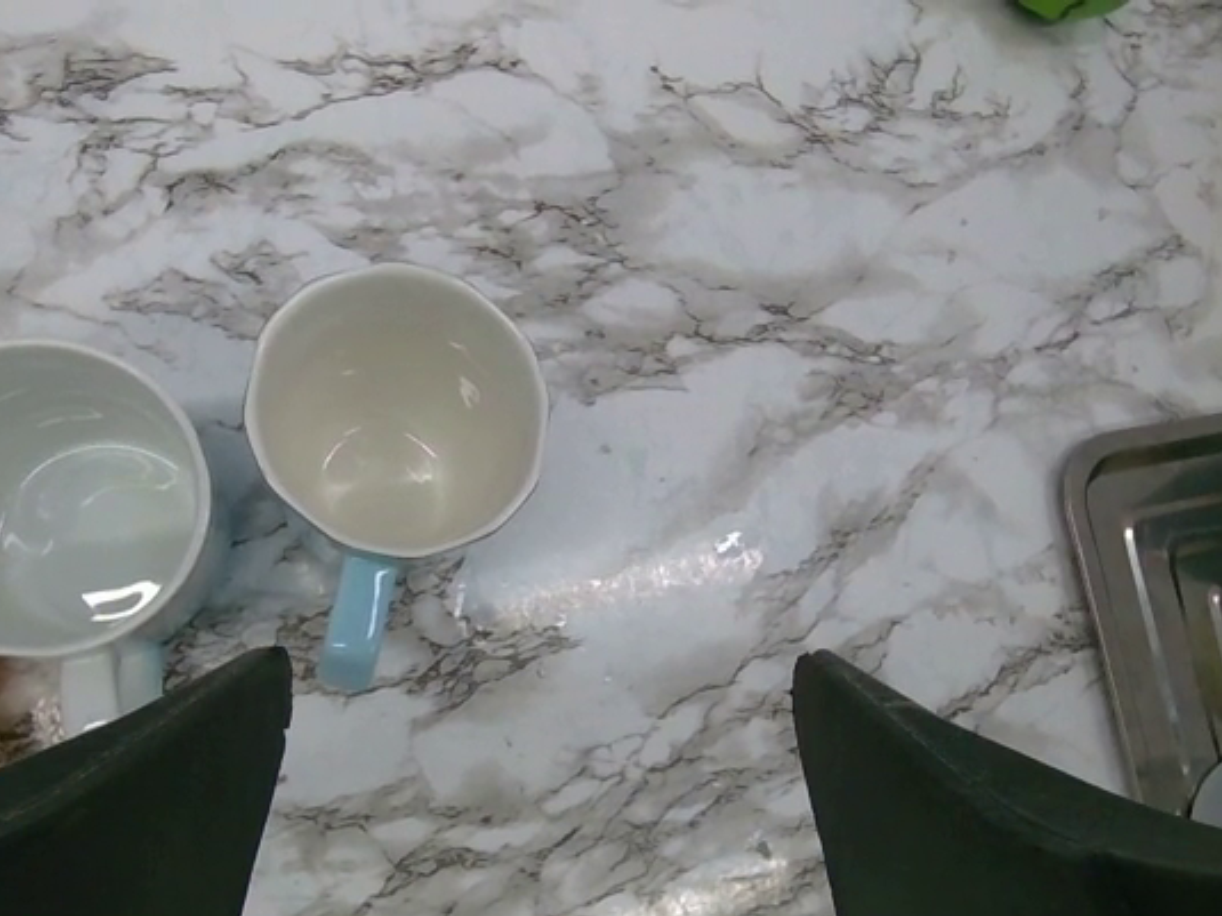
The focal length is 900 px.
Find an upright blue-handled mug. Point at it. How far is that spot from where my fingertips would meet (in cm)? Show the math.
Where the fingertips would meet: pixel (538, 672), depth ≈ 14.9 cm
Upright blue-handled mug: pixel (394, 412), depth ≈ 30.7 cm
Forward = object depth − fingertip depth = 30.7 − 14.9 = 15.8 cm
Right of the fingertips ≈ -5.7 cm
Down from the fingertips ≈ -6.9 cm
Straight-line distance = √(forward² + right² + down²) = √(15.8² + (-5.7)² + (-6.9)²) = 18.2 cm
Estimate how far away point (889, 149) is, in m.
0.438
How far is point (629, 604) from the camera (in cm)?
37.2
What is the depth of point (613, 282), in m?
0.389
